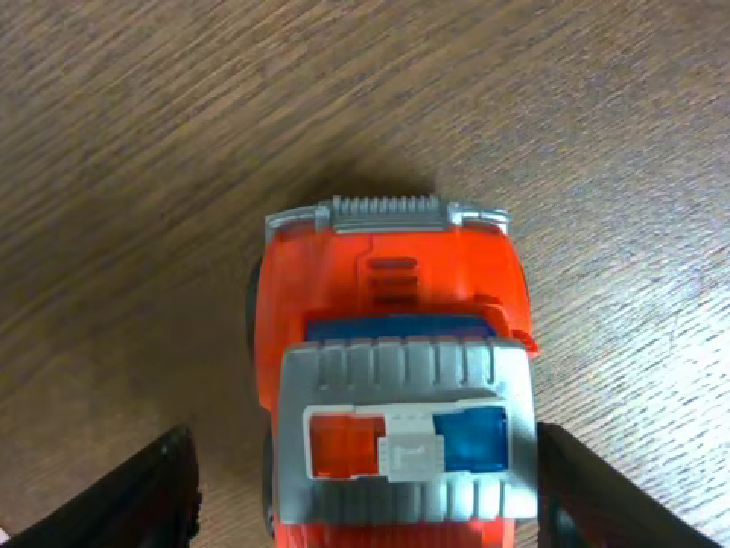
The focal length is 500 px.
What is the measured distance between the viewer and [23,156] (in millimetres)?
130

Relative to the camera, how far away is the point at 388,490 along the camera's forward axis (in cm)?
7.4

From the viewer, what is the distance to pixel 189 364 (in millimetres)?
142

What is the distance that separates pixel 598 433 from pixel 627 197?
6.9 cm

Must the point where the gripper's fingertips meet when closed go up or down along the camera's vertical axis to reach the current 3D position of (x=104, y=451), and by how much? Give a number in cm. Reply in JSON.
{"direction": "down", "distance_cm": 1.9}

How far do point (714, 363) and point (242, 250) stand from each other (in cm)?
13.8

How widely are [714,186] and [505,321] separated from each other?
8.7cm

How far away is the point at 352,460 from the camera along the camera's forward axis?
7.5 centimetres

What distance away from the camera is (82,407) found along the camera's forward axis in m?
0.144

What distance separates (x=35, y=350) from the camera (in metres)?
0.140

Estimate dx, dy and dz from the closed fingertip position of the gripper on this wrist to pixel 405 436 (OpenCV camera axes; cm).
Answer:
(0.9, -1.0, -2.0)

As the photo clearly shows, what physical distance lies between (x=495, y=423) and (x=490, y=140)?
8.1 cm

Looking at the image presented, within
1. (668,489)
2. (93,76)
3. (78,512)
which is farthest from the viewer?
(668,489)

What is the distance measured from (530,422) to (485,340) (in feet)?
0.046

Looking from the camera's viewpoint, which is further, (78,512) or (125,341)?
(125,341)

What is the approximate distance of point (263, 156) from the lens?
0.131m

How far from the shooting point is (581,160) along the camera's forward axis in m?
0.133

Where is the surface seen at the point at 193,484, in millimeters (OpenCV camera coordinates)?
(-33, 41, 95)

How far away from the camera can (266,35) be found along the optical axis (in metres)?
0.126

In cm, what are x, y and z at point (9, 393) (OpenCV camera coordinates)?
(-10.6, 3.6, 14.3)

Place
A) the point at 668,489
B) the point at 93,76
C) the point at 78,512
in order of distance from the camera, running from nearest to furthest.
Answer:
the point at 78,512 < the point at 93,76 < the point at 668,489

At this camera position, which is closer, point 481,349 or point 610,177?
point 481,349

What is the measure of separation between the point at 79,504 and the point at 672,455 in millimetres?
157

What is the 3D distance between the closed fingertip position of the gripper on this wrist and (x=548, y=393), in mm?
75

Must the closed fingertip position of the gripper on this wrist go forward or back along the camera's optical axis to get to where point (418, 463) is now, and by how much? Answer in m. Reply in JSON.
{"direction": "back", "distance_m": 0.020}

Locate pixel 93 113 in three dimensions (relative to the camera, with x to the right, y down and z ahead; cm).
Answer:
(-7.2, -4.3, 12.9)

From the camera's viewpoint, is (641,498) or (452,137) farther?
(452,137)
